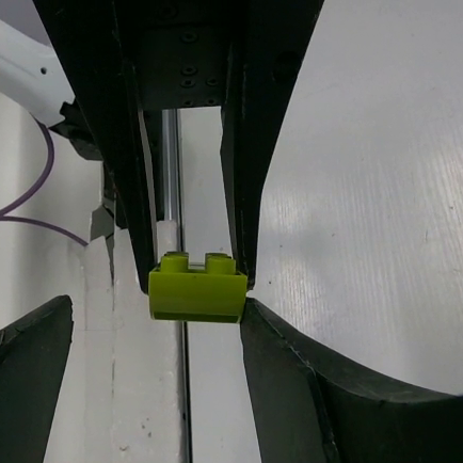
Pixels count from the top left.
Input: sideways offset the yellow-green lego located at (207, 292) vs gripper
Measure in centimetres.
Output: Right 1.8 centimetres
